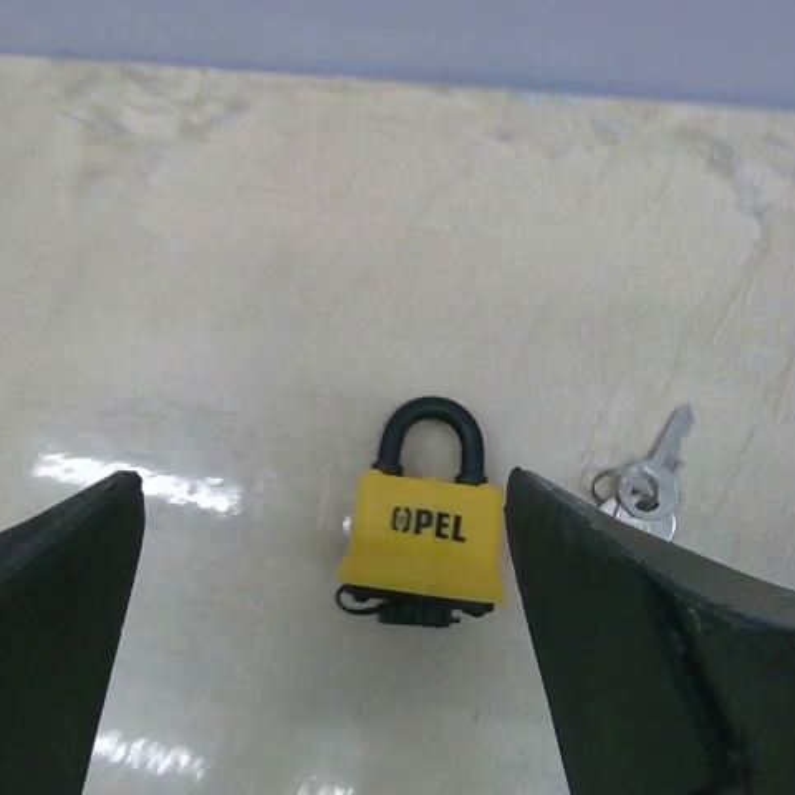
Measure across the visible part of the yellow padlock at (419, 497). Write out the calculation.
Physical size: about 7.0 cm
Endpoints: (419, 398), (419, 625)
Size in pixels = 625 - 398 = 227 px
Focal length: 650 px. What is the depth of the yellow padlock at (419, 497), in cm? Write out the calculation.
Distance from the camera = focal length * physical size / size in pixels = 650 * 7.0 / 227 = 20.0 cm
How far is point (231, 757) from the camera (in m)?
0.21
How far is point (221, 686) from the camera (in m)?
0.22
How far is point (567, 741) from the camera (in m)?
0.11
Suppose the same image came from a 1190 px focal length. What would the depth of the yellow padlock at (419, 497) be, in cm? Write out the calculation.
Distance from the camera = focal length * physical size / size in pixels = 1190 * 7.0 / 227 = 36.7 cm
